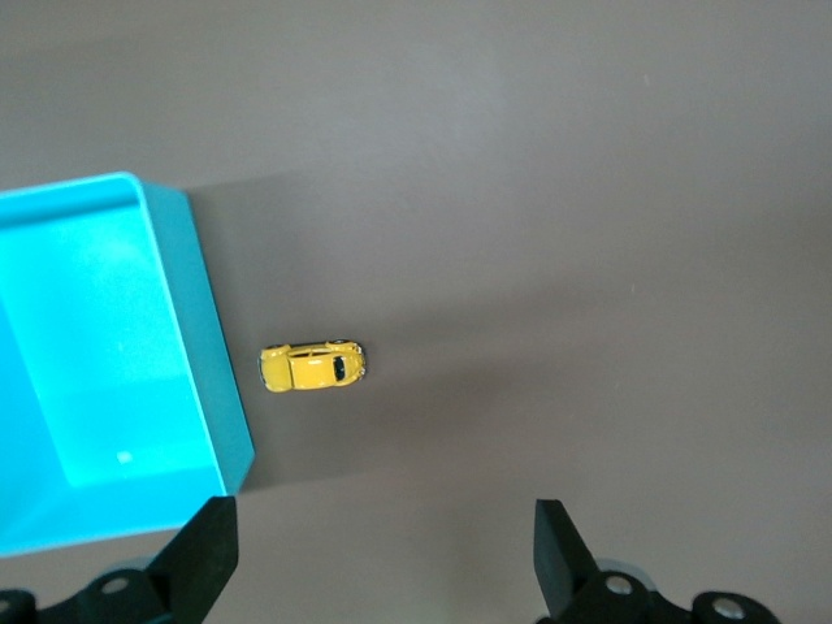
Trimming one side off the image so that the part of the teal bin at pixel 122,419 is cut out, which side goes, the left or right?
left

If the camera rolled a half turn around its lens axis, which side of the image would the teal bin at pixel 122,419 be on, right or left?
right

